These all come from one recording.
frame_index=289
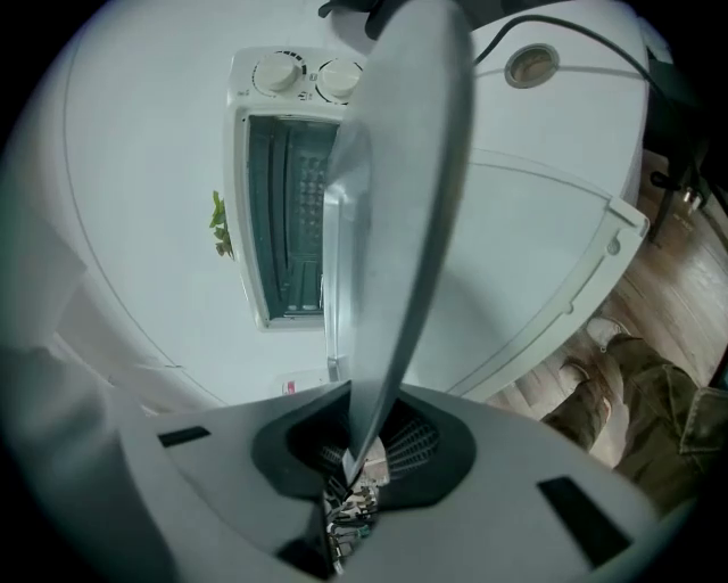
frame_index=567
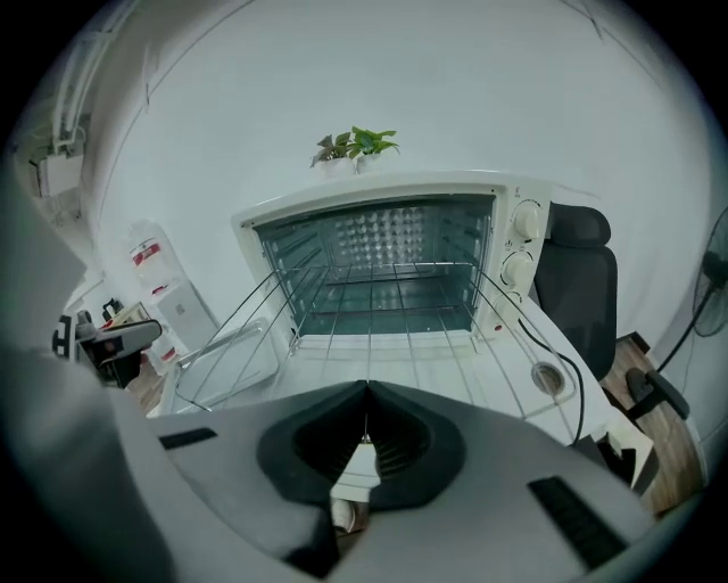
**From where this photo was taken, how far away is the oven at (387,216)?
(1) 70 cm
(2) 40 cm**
2

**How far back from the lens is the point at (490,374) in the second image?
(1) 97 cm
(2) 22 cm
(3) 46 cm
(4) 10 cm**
2

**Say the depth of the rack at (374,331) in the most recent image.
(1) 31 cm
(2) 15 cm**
1

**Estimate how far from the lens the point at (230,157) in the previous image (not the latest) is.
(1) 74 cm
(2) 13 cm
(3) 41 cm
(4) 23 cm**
2

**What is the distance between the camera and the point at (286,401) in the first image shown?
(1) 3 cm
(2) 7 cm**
2

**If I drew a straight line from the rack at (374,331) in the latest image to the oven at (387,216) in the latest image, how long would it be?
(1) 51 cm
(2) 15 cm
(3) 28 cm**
3

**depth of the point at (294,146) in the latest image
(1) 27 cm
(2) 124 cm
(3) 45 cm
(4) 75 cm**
3

